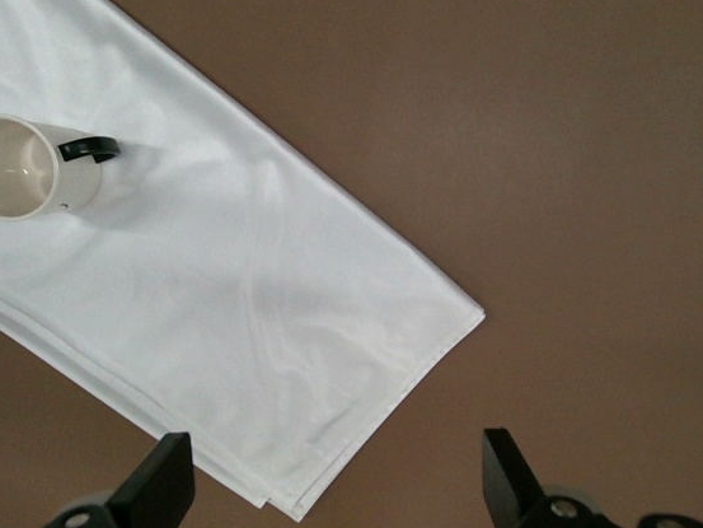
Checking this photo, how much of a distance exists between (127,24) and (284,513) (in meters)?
0.569

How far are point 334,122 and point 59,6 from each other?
0.975 feet

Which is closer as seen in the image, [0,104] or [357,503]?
[0,104]

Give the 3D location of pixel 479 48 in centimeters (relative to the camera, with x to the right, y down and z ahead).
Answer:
(13.3, -22.2, 49.8)

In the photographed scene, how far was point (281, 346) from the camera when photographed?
0.556m

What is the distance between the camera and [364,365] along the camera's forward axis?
0.557 meters

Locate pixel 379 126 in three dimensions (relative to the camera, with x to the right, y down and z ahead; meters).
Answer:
(0.030, -0.144, 0.515)

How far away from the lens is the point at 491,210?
1.727 ft

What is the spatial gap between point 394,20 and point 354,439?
0.461 meters

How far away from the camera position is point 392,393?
562 mm

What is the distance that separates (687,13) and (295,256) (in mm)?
478

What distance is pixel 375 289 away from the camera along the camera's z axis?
0.541 meters

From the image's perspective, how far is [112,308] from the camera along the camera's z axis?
0.554 m

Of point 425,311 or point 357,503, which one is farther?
point 357,503

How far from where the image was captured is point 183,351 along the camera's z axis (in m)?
0.560

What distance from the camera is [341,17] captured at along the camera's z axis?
1.630ft

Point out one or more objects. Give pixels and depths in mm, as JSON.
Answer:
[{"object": "mug", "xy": [19, 168], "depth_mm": 525}]

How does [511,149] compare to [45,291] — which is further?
[45,291]
